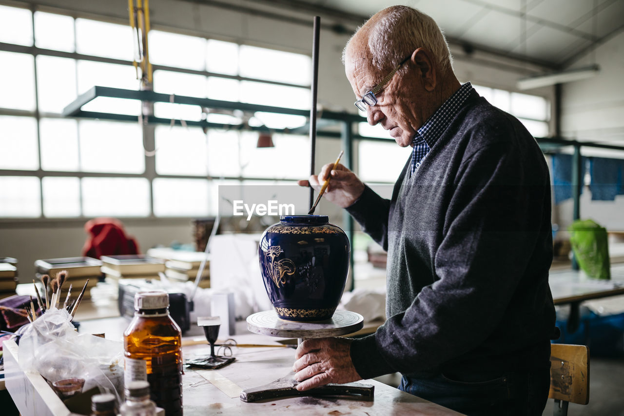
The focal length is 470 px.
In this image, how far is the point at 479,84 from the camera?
9.61m

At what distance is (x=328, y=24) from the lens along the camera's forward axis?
25.1 ft

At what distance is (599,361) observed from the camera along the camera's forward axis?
382 centimetres

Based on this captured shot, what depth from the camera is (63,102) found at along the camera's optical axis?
584 centimetres

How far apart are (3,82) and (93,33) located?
1.22m

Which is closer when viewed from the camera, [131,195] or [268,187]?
[268,187]

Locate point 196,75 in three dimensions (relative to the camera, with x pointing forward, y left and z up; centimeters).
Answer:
(664, 164, 188)

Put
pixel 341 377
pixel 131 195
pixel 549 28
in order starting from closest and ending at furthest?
pixel 341 377
pixel 131 195
pixel 549 28

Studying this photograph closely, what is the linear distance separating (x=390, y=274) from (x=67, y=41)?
238 inches

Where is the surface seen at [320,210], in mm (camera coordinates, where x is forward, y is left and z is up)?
(2426, -44, -15)

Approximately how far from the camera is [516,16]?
8102 mm

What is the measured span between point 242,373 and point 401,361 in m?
0.51

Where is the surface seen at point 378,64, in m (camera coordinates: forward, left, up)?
(1.11, -0.16, 0.34)

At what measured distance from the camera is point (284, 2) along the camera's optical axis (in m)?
7.16

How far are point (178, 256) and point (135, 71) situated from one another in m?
1.38

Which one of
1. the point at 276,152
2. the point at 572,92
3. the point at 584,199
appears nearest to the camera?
the point at 584,199

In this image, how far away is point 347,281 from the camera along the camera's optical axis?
2.49 metres

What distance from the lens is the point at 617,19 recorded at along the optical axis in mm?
9031

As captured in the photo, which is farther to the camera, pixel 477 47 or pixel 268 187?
pixel 477 47

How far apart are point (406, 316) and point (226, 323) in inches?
38.1

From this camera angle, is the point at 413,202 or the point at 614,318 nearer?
the point at 413,202

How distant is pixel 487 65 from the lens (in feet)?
31.7

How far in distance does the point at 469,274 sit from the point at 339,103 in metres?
7.19
